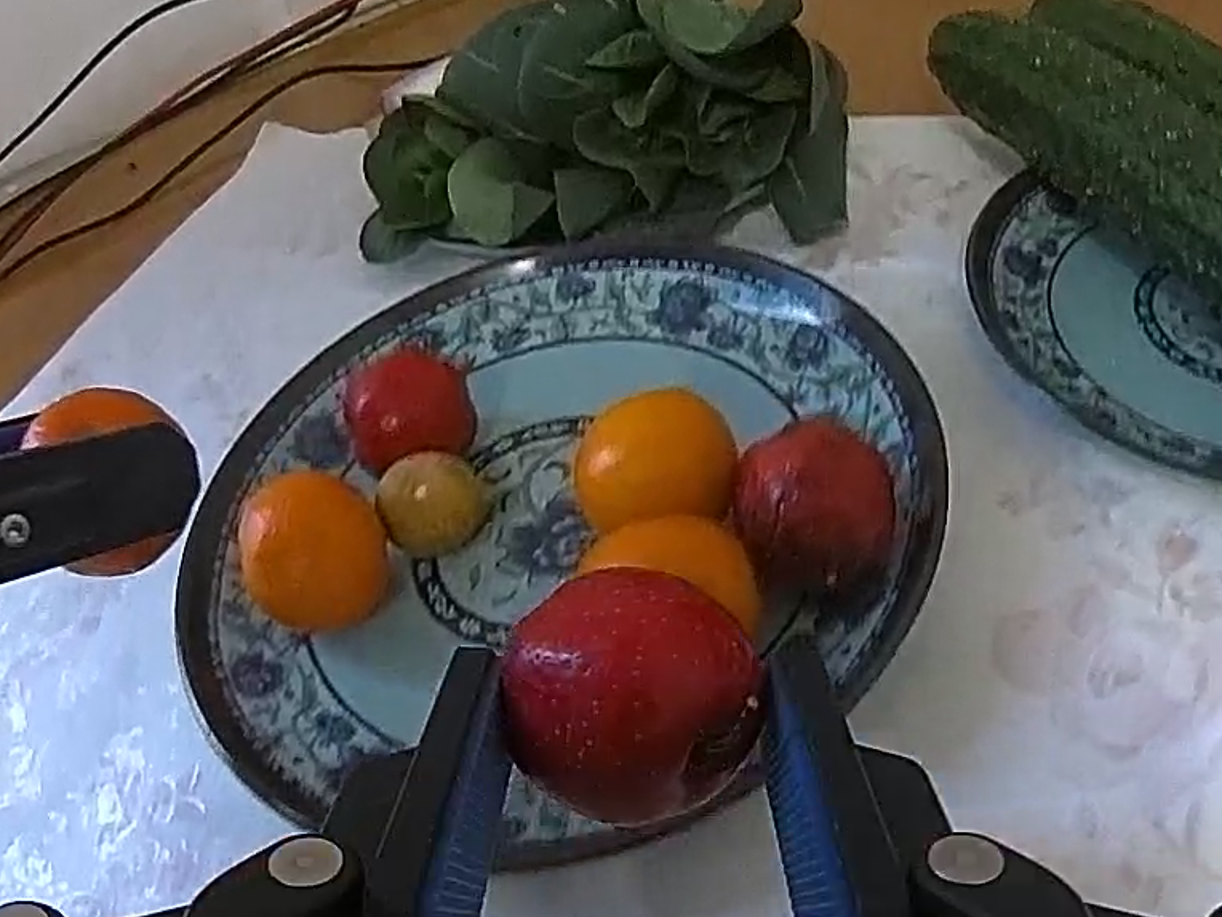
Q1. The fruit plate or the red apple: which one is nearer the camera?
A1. The red apple

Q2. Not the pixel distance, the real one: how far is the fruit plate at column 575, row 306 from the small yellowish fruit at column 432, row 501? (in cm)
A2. 8.3 centimetres

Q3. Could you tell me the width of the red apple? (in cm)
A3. 3.0 centimetres

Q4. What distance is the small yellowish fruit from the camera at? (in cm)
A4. 21.0 centimetres

